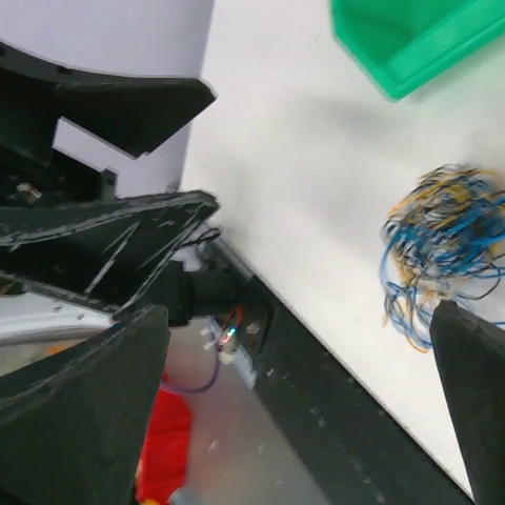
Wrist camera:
Is the green bin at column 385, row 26 to your left, gripper-wise? (Y/N)
N
Project the fingertip-to-green bin vector onto the approach axis: how long is it? Report lengths in centimetres. Just the number.
26.5
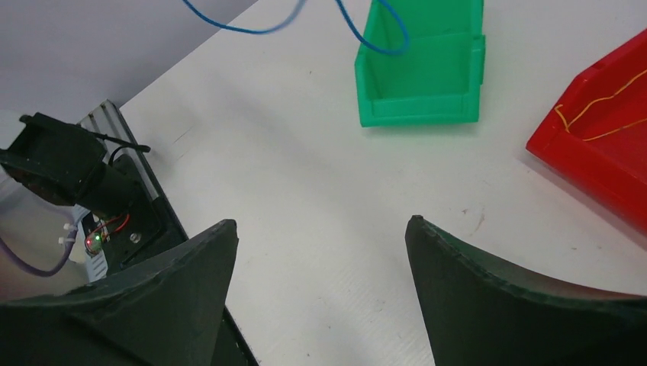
Is the green bin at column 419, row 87 to your left, gripper-wise? (Y/N)
N
Project the fingertip-to-green bin vector onto the approach axis: how long is it? Report lengths in centimetres. Just the number.
26.6
